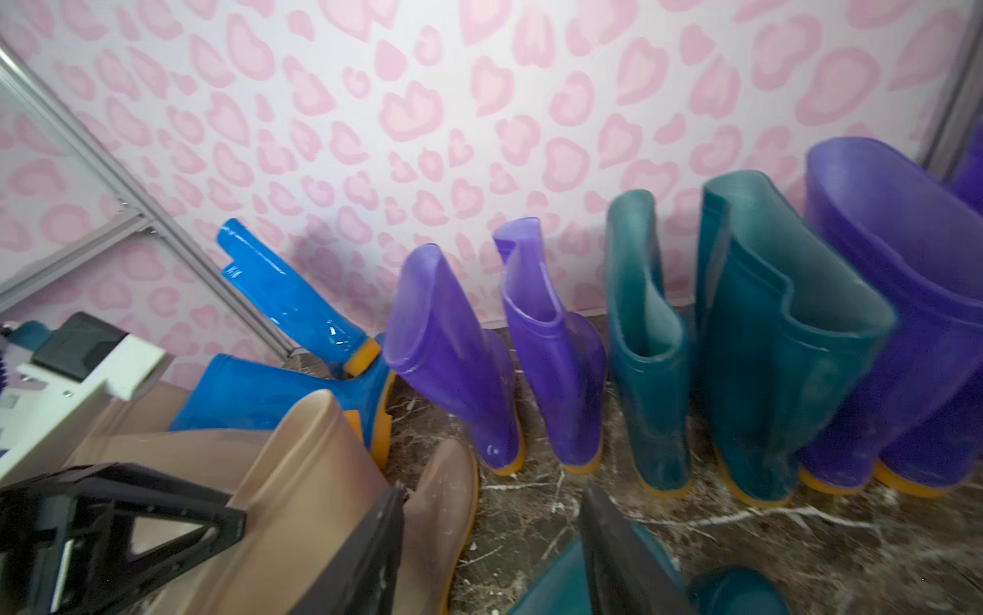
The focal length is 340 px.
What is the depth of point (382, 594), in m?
0.080
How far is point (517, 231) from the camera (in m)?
0.347
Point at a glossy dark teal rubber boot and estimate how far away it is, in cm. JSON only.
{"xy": [640, 316], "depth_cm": 22.8}
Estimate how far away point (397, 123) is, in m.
0.506
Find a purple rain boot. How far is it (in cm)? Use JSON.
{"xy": [558, 344], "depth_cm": 25.4}
